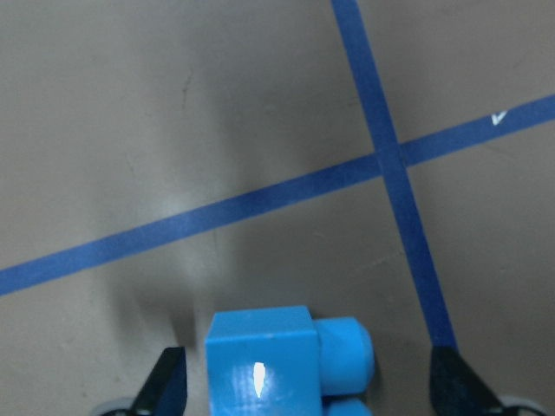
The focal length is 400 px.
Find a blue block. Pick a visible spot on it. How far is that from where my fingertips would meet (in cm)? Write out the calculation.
Where the fingertips would meet: at (310, 353), depth ≈ 16.0 cm
Blue block: at (274, 360), depth ≈ 13.4 cm
Forward = object depth − fingertip depth = 13.4 − 16.0 = -2.6 cm
Right of the fingertips ≈ -1.4 cm
Down from the fingertips ≈ -0.7 cm
Total distance = √(forward² + right² + down²) = √((-2.6)² + (-1.4)² + (-0.7)²) = 3.0 cm
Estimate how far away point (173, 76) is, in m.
0.159
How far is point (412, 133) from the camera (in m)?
0.163
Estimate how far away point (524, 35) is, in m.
0.162
